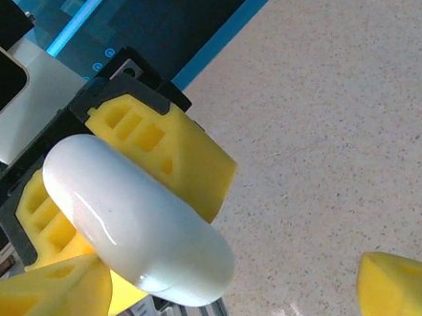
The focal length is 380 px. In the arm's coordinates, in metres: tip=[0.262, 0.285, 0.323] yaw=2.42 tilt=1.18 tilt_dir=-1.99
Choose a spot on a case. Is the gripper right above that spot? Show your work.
Case: pixel (136, 220)
Spot straight below the gripper: (233, 271)
Gap right in the picture ≈ -0.008 m
Gap up in the picture ≈ 0.006 m
Picture right, in the arm's axes = (cos(yaw), sin(yaw)) = (cos(2.42), sin(2.42)) = (-0.751, 0.661)
Picture up, in the arm's axes = (-sin(yaw), cos(yaw)) = (-0.661, -0.751)
Move = gap right × picture right + gap up × picture up = -0.008 × (-0.751, 0.661) + 0.006 × (-0.661, -0.751) = (0.002, -0.010) m
Goal = tip + move = (0.262, 0.285) + (0.002, -0.010) = (0.264, 0.275) m
Length of the move = √(0.002² + (-0.010)²) = 0.010 m
Lined up (within 0.02 m)? 0.010 < 0.02, so yes
